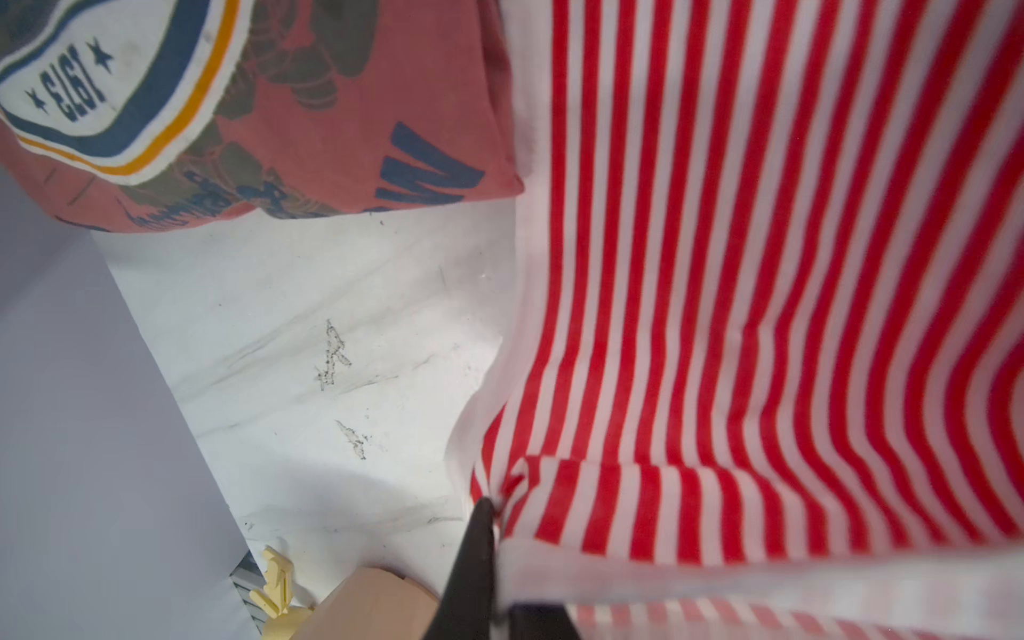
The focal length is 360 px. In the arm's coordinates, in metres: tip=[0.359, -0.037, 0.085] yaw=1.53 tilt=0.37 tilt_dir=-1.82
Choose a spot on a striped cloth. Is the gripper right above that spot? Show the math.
Striped cloth: pixel (808, 281)
Where the gripper would land: (556, 382)
Gap right in the picture ≈ 0.076 m
Gap up in the picture ≈ 0.050 m
Picture right, in the arm's axes = (cos(yaw), sin(yaw)) = (cos(1.53), sin(1.53)) = (0.041, 0.999)
Picture up, in the arm's axes = (-sin(yaw), cos(yaw)) = (-0.999, 0.041)
Move = gap right · picture right + gap up · picture up = 0.076 · (0.041, 0.999) + 0.050 · (-0.999, 0.041) = (-0.047, 0.078) m
Goal = tip + move = (0.359, -0.037) + (-0.047, 0.078) = (0.312, 0.041) m
Length of the move = √((-0.047)² + 0.078²) = 0.091 m
Lined up (within 0.02 m)? 0.091 ≥ 0.02, so no
